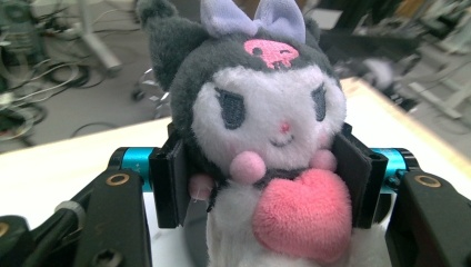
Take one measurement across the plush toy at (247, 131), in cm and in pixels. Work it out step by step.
Physical size ≈ 5.9 cm
Edges: (186, 149), (344, 104)
Size in pixels = √((344 − 186)² + (149 − 104)²) = 164 px
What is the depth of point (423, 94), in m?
2.28
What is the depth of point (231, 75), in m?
0.08
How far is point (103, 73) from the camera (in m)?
1.33
